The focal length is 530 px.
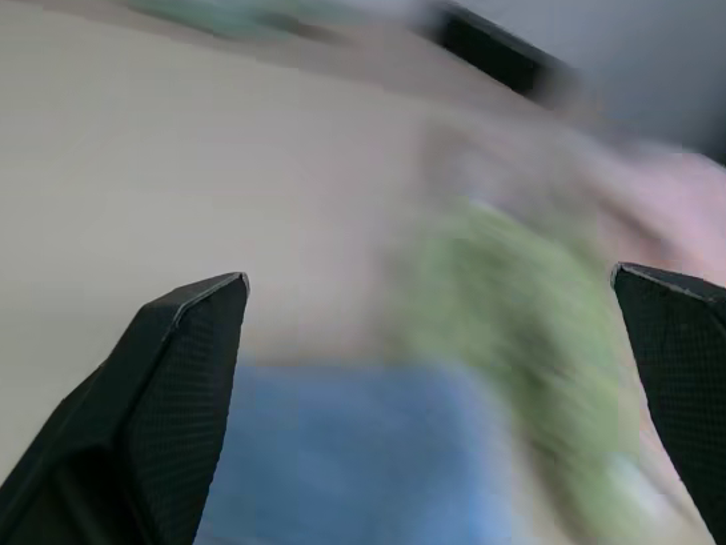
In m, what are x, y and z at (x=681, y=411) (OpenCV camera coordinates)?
(0.050, 0.022, 0.080)

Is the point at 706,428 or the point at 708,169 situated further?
the point at 708,169

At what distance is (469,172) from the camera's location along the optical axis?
1.171 ft

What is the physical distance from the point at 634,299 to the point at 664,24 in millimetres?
989

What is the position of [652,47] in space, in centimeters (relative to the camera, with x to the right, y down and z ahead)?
(49.7, -38.7, 87.1)

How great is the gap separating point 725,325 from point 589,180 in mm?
211

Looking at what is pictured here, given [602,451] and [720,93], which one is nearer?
[602,451]

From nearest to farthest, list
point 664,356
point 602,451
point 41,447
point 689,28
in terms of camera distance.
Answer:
point 41,447
point 664,356
point 602,451
point 689,28

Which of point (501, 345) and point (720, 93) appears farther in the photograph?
point (720, 93)

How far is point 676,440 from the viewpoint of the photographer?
8.2 centimetres

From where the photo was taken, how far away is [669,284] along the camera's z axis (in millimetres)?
84

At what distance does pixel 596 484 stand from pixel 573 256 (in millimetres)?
100

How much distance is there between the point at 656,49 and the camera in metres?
0.87

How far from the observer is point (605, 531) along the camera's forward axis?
0.22 metres

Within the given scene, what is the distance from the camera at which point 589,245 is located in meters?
0.25

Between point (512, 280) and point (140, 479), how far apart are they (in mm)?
213

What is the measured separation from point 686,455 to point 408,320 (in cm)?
18.9

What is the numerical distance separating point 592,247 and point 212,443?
21.6cm

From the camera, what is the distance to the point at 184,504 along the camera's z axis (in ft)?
0.24

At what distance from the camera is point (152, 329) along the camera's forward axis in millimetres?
72

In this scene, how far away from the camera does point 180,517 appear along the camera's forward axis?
7.1cm

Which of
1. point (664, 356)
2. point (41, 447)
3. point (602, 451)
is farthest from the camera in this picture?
point (602, 451)

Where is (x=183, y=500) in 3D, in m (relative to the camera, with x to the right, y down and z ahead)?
(-0.024, 0.031, 0.072)
